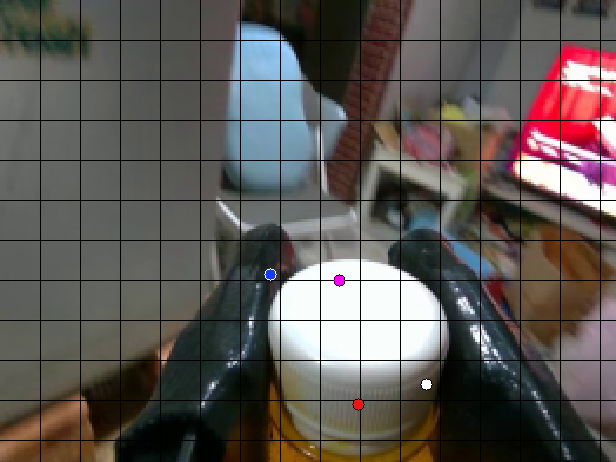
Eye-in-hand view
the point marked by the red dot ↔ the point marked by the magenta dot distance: 2.1cm
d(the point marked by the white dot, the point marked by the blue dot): 3.3cm
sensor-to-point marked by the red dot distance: 5.6cm
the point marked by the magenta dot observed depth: 6.9cm
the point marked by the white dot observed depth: 5.7cm
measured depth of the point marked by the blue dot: 7.3cm
